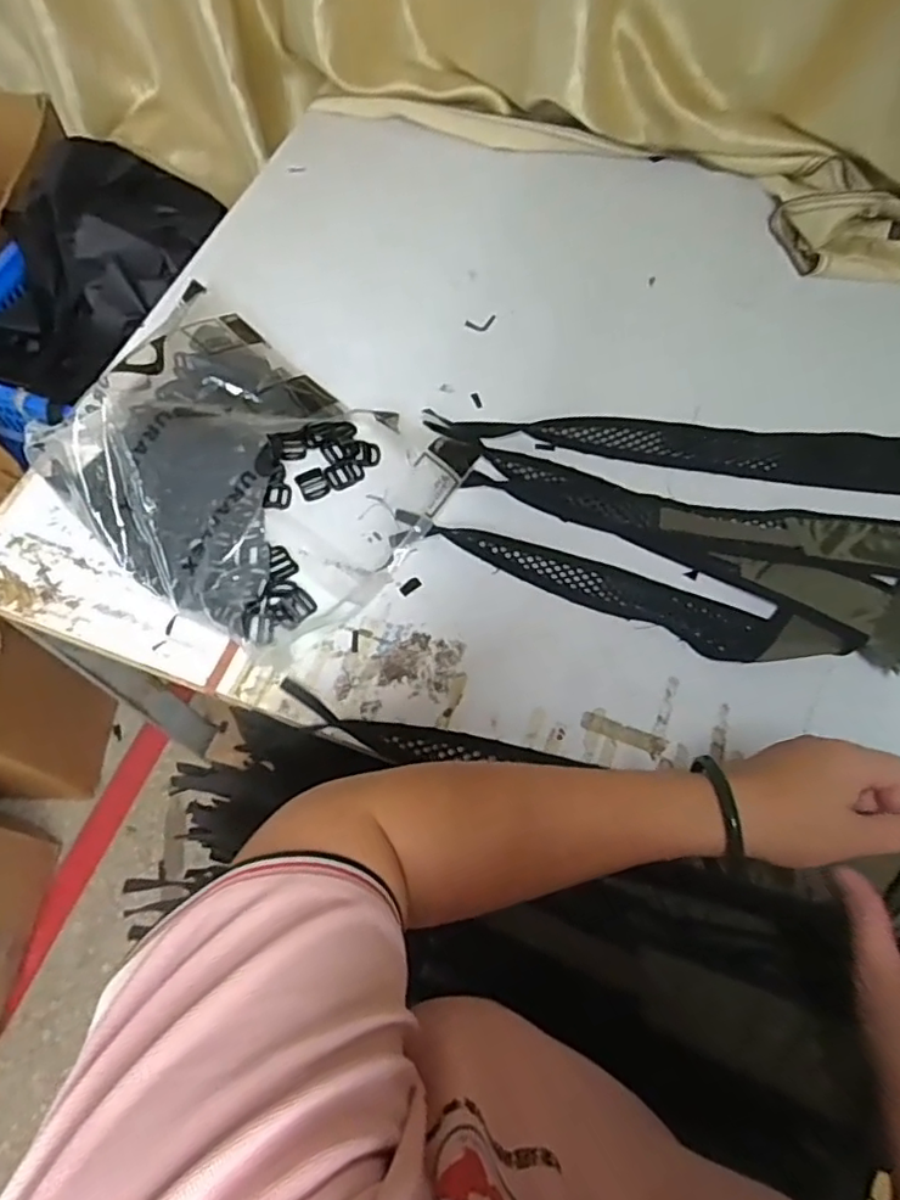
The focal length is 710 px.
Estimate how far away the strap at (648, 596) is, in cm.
62.2
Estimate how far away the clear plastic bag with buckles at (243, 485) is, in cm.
63.7
